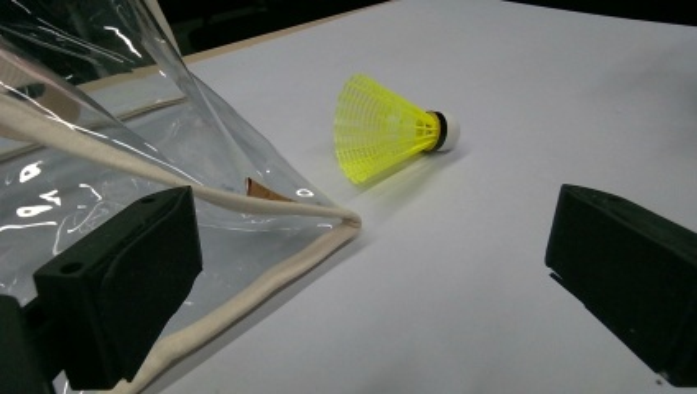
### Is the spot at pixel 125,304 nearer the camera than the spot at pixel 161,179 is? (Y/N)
Y

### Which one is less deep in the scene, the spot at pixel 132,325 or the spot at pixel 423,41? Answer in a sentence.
That's the spot at pixel 132,325.

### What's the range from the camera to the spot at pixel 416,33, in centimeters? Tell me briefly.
45.4 cm, roughly.

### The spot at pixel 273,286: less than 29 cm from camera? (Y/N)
Y

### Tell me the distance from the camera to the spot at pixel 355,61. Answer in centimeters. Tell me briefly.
Close to 38.5 cm.

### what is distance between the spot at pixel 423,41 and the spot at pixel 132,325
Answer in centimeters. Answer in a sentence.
I'd say 44.0 cm.

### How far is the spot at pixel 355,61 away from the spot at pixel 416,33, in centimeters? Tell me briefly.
About 12.3 cm, straight-line.

